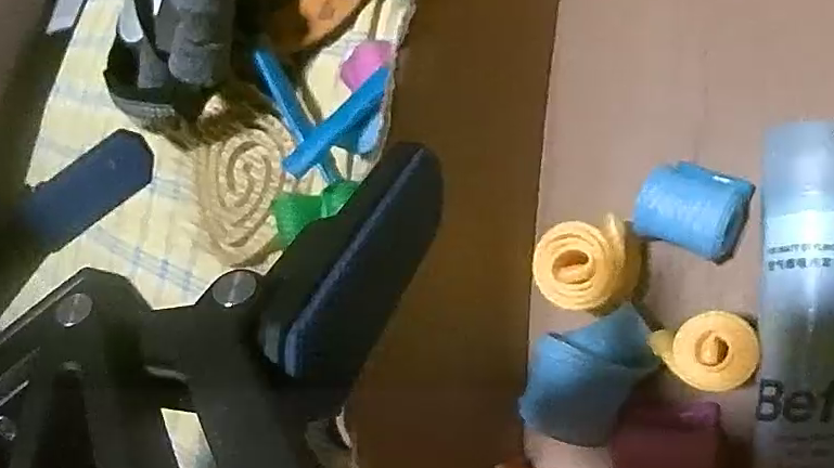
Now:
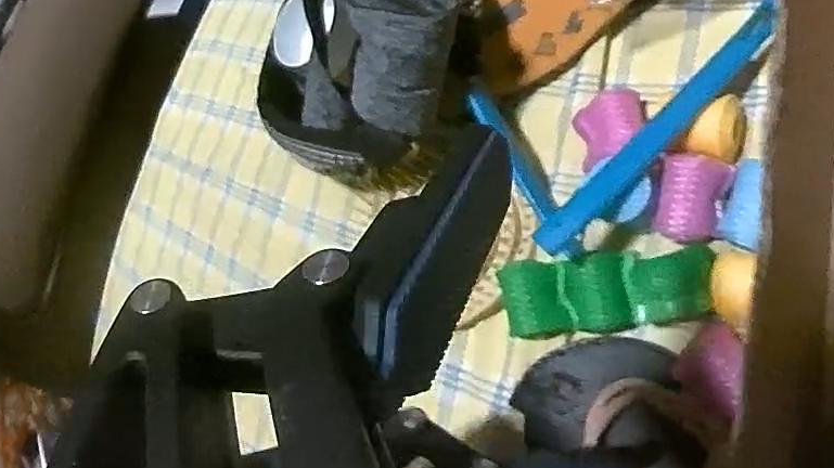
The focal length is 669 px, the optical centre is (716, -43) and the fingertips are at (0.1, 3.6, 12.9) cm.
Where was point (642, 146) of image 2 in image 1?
[374, 84]
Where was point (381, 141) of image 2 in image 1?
[185, 93]
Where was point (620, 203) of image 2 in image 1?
[356, 135]
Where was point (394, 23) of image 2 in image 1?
out of view
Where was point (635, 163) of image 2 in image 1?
[366, 98]
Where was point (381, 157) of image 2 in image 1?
[187, 108]
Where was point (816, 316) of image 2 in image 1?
[508, 234]
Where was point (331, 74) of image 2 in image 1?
[156, 44]
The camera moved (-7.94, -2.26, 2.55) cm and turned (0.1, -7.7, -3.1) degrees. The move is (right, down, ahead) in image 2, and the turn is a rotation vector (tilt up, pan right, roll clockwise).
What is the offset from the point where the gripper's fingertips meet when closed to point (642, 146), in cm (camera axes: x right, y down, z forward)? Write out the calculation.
Match in image 1: (374, 84)
Lens distortion: too large to triangulate
Depth by eye ≈ 23.1 cm
Right of the camera ≈ -2.6 cm
Down from the camera ≈ 6.8 cm
From the fingertips = (right, down, depth) - fingertips = (-2.6, 6.8, 23.1) - (0.1, 3.6, 12.9) = (-2.7, 3.2, 10.2) cm
Would the fingertips close on that exact spot? no
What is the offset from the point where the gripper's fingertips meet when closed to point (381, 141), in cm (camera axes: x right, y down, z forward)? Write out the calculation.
Match in image 1: (185, 93)
Lens distortion: too large to triangulate
Depth by eye ≈ 23.5 cm
Right of the camera ≈ -13.3 cm
Down from the camera ≈ 7.3 cm
From the fingertips = (right, down, depth) - fingertips = (-13.3, 7.3, 23.5) - (0.1, 3.6, 12.9) = (-13.4, 3.7, 10.6) cm
Would the fingertips close on that exact spot? no
